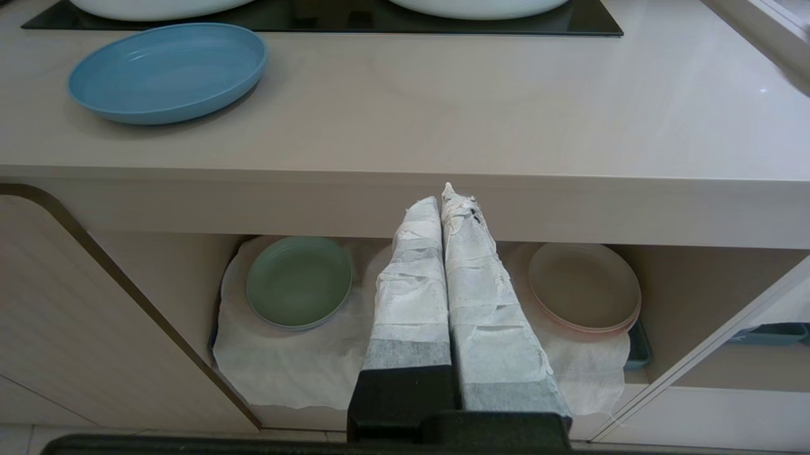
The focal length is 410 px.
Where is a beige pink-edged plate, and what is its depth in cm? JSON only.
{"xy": [583, 287], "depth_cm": 72.3}
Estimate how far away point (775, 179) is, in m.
0.328
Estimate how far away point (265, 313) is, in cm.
70.5
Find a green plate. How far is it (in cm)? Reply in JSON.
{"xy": [299, 282], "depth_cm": 75.8}
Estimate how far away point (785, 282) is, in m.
0.464
